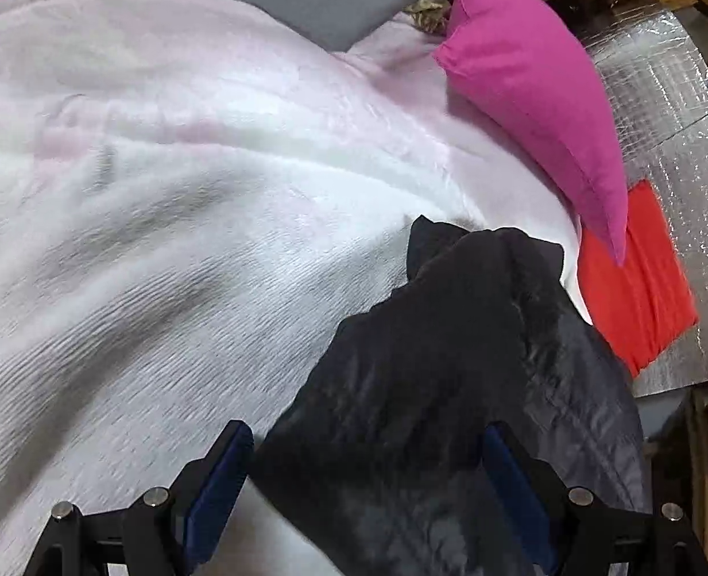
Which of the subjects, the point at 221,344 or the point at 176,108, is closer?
the point at 221,344

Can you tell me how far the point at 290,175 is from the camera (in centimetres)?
17.3

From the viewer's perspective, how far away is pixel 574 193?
0.399 m

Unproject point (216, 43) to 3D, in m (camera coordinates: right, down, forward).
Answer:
(-0.098, -0.179, 0.196)

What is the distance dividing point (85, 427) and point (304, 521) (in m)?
0.082

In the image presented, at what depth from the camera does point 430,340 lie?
13.3 cm

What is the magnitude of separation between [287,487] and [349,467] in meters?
0.023

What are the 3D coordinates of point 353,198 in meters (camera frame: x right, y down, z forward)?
(0.000, -0.051, 0.197)

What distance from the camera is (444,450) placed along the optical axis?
0.112 metres

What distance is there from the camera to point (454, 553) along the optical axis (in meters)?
0.092

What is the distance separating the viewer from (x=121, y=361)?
95 millimetres

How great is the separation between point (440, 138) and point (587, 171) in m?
0.182

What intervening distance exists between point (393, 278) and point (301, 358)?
7.6 centimetres

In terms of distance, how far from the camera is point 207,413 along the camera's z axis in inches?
4.21

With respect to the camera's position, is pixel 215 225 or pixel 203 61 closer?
pixel 215 225

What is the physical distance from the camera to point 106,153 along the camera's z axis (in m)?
0.114

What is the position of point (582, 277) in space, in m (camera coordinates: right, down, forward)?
(0.470, -0.034, 0.621)

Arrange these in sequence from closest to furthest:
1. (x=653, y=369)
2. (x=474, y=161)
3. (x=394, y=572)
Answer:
(x=394, y=572), (x=474, y=161), (x=653, y=369)

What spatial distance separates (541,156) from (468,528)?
0.418 metres

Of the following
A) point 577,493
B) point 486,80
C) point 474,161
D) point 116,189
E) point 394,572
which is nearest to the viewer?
point 577,493

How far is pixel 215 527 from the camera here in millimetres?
68

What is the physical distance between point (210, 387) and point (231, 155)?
108 mm
